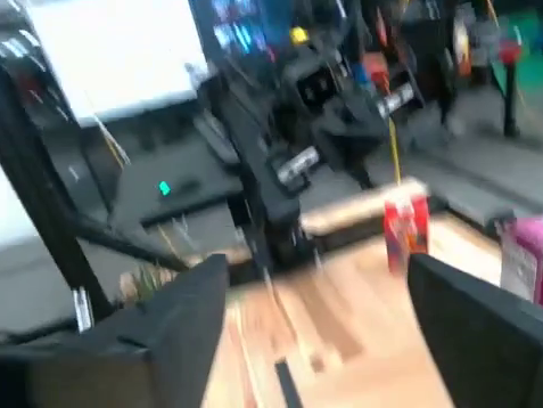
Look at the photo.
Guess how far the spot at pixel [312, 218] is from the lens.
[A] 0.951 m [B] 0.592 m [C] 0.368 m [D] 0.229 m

A

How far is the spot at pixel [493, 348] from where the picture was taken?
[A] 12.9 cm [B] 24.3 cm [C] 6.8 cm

C

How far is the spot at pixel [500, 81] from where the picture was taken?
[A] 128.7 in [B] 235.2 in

A

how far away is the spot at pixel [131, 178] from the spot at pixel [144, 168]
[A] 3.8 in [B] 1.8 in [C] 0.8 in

A

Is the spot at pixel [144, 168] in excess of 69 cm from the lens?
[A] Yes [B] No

A

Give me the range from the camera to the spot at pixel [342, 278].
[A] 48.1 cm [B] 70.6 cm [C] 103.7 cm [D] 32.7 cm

B

